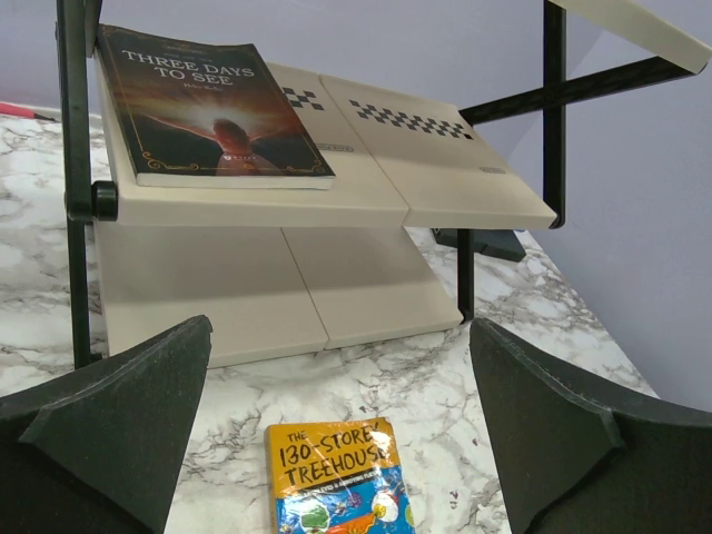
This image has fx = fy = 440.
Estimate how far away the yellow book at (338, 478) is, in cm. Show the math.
True size ≈ 13.1 cm
Edges: (270, 483), (401, 475)
Size in the image = sqrt((401 - 270)^2 + (483 - 475)^2) = 131 px
Distance = focal length * true size / size in the image = 440 * 13.1 / 131 = 44.0 cm
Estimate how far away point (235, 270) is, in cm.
53.4
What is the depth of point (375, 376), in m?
0.55
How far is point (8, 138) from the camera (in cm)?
56.1
